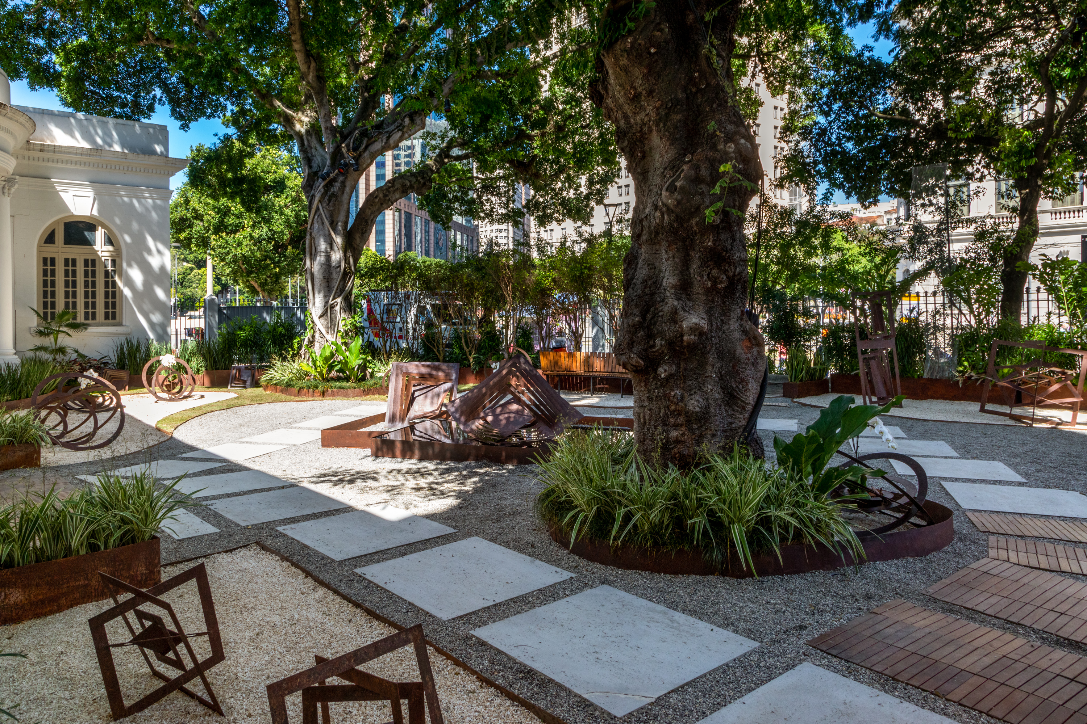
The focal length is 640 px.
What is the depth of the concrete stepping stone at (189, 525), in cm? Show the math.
Endpoints: (160, 527), (219, 530)
True span: about 41.0 cm
Span in pixels = sqrt((219 - 160)^2 + (530 - 527)^2) = 59 px
Distance = focal length * true span / span in pixels = 640 * 41.0 / 59 = 444.7 cm
